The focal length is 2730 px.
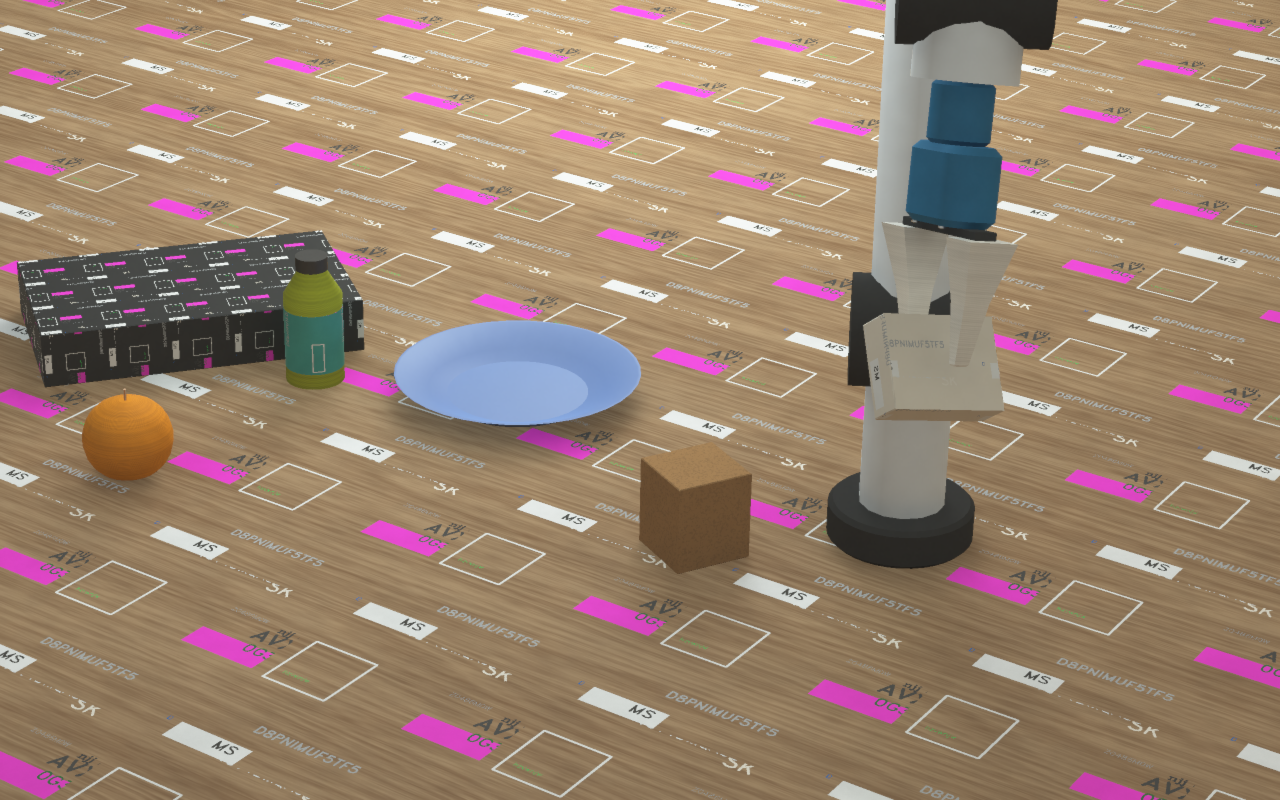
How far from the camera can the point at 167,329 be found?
2.557m

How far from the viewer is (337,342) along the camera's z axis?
8.341ft

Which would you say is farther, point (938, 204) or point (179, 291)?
point (179, 291)

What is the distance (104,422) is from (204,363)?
0.255 m

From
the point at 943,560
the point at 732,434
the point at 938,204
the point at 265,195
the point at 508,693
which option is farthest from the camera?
the point at 265,195

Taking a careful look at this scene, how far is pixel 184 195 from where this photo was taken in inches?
117.65

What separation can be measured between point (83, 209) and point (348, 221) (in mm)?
289

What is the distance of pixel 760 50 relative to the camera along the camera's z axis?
11.412 ft

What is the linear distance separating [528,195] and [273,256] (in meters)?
0.399

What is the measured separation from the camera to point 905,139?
2165 mm

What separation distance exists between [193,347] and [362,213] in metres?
0.424

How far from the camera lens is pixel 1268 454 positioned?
246.4 centimetres

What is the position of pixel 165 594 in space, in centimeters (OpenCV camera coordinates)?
(-38.2, 15.7, 219.9)

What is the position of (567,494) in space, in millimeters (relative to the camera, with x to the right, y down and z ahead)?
(-63, 82, 2369)

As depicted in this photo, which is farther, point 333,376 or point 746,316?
point 746,316

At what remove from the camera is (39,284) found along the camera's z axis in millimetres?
2626

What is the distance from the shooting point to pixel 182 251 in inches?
106.57
